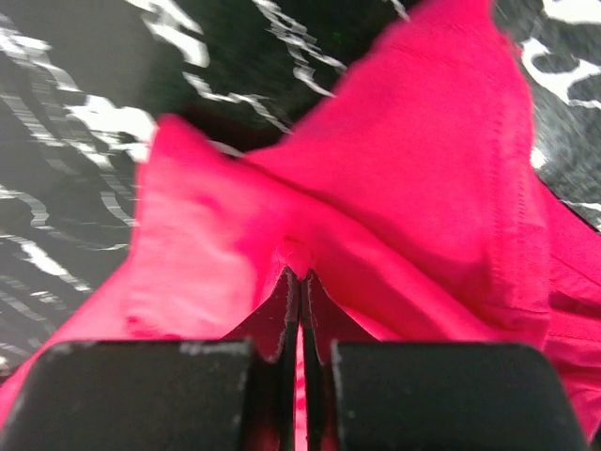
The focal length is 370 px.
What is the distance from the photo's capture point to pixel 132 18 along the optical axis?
0.135 metres

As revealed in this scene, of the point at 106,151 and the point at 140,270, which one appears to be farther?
the point at 140,270

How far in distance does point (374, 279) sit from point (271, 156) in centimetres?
6.6

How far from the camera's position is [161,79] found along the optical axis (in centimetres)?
14.6

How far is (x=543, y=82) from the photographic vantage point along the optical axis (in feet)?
0.389

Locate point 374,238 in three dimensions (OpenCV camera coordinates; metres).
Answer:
(0.029, 0.004, 0.152)

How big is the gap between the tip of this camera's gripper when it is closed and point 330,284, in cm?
1.7

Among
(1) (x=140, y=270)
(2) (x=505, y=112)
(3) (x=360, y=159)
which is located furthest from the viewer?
(1) (x=140, y=270)

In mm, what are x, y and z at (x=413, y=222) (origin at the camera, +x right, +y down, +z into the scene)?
(44, -3, 147)

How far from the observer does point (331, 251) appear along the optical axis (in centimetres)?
15.4

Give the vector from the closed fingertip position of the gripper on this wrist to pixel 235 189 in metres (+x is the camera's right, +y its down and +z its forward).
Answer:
(-0.026, -0.036, 0.000)

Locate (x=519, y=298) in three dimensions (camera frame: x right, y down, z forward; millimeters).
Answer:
(87, 28, 147)

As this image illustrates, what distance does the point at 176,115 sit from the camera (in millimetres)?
149

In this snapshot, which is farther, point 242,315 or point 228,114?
point 242,315

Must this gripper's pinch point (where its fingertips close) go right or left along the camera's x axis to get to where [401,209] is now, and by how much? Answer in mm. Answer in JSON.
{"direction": "right", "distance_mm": 40}

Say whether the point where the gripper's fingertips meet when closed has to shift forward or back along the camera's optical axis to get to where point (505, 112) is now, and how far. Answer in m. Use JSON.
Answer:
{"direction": "back", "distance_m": 0.036}

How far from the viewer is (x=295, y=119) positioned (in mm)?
144

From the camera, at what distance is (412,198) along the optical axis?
141 millimetres

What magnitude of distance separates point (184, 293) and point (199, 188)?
0.075m

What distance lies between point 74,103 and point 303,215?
113 millimetres

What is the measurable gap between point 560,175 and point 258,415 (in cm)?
14.0

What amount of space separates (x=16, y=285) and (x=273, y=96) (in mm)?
235

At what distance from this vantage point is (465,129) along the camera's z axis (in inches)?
4.67

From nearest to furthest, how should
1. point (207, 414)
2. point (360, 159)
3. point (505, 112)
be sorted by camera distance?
point (207, 414) → point (505, 112) → point (360, 159)

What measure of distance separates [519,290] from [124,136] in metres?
0.181

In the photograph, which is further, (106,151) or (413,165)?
(106,151)

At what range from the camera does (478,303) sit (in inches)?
6.09
